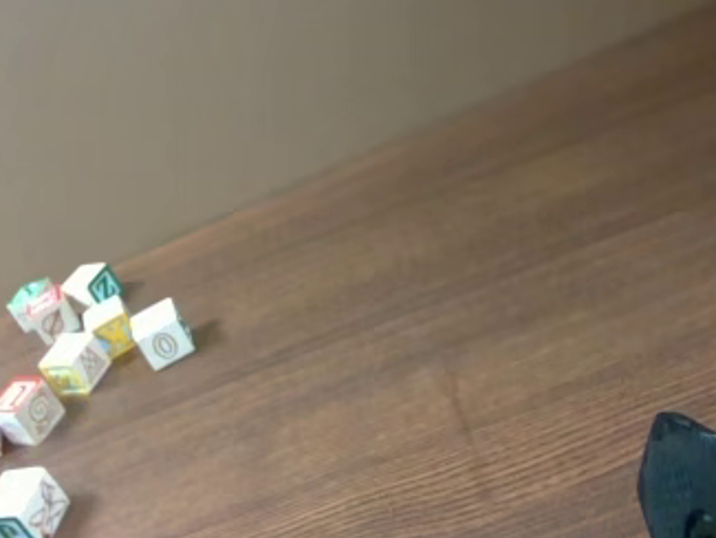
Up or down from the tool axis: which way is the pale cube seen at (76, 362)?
down
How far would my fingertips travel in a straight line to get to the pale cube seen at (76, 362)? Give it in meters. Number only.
0.414
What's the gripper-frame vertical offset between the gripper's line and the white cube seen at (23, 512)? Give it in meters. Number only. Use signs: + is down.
+0.227
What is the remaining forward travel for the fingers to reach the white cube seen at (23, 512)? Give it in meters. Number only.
0.183
